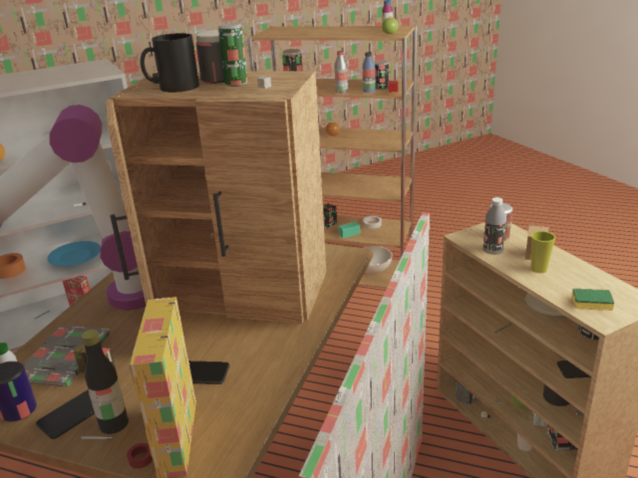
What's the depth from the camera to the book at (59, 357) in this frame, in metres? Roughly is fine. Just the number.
1.5

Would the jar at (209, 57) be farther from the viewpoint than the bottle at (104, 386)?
Yes.

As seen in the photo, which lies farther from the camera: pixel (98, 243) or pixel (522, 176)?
pixel (522, 176)

